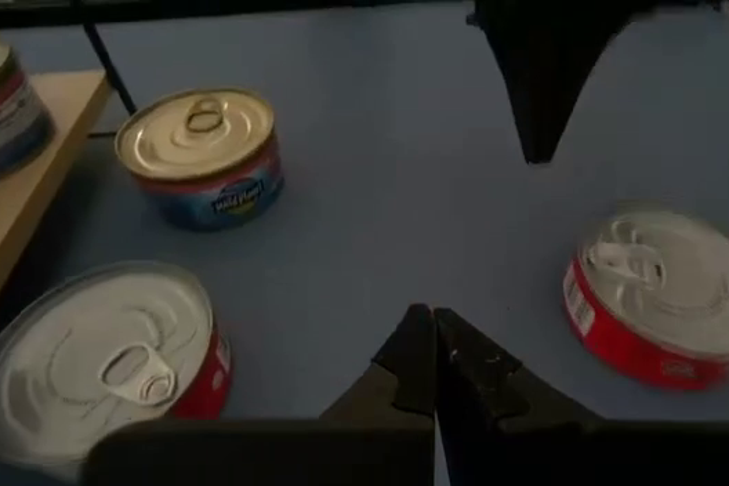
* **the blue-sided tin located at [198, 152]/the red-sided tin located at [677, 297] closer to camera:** red-sided tin
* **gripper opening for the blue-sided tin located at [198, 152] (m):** 0.075
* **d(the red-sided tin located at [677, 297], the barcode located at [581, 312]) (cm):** 3.9
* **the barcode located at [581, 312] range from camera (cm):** 19.9
